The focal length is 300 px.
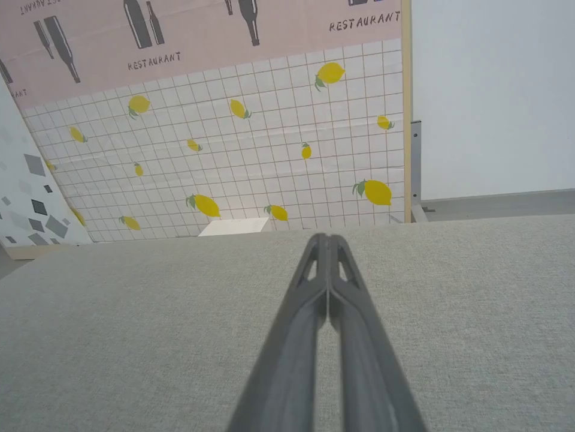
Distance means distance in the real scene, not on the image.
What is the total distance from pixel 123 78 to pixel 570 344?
112.2 cm

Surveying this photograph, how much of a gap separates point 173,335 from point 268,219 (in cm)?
72.7

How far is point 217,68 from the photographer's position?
2.757 feet

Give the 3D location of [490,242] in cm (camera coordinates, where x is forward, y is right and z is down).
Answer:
(32.5, 23.8, 3.2)

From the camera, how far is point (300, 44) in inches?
29.87

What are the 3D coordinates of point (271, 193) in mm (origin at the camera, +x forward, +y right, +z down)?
(984, -51, -73)

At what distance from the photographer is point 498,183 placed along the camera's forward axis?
944mm

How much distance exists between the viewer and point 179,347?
28.3cm

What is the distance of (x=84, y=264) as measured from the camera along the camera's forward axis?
494 mm

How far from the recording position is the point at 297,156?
2.958ft

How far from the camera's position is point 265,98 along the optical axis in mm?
845

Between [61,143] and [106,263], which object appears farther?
[61,143]

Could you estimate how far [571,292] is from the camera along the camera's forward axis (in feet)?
0.774

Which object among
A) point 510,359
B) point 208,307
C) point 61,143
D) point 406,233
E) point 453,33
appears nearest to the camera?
point 510,359

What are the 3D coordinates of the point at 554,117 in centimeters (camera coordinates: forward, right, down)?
(81.2, 81.9, -30.2)

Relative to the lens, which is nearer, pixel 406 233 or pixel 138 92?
pixel 406 233

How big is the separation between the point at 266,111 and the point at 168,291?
0.635 meters

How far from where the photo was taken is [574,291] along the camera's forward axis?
23.6cm

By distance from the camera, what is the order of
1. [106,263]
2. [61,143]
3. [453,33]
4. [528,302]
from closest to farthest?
1. [528,302]
2. [106,263]
3. [453,33]
4. [61,143]

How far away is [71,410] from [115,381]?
35mm

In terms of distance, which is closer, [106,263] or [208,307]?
[208,307]

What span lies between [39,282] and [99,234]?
876 mm

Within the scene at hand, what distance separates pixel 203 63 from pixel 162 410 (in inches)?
33.32
